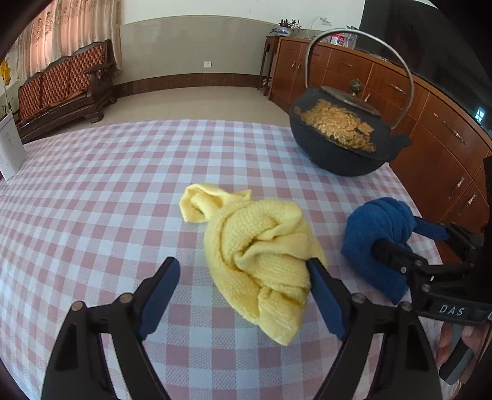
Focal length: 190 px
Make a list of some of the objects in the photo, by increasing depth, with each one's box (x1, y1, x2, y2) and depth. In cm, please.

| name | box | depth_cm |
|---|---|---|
| yellow towel | [180, 184, 326, 345] | 9.1 |
| black teapot | [290, 29, 415, 176] | 16.1 |
| wooden cabinet | [323, 69, 363, 98] | 92.4 |
| wooden cabinet | [289, 60, 325, 105] | 103.3 |
| wooden cabinet | [271, 40, 302, 104] | 122.8 |

